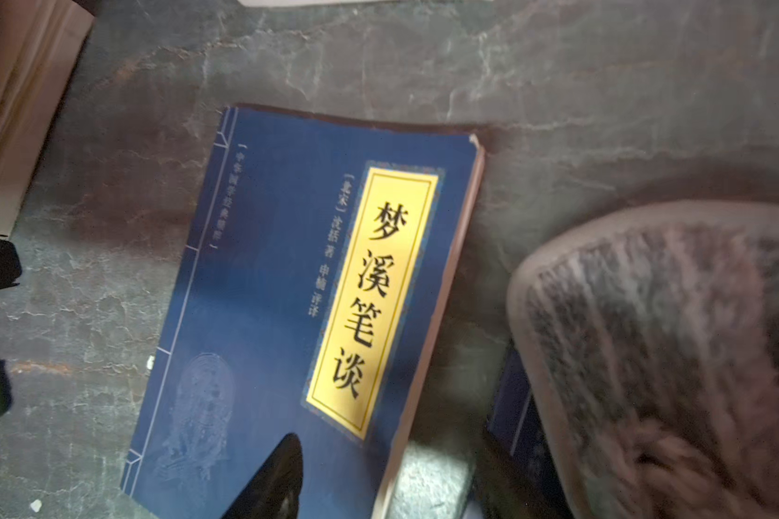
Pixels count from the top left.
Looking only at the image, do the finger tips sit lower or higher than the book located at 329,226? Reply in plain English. The finger tips are lower in the image.
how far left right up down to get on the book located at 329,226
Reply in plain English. The horizontal and vertical correction to target the book located at 329,226 is 26 millimetres left and 44 millimetres up.
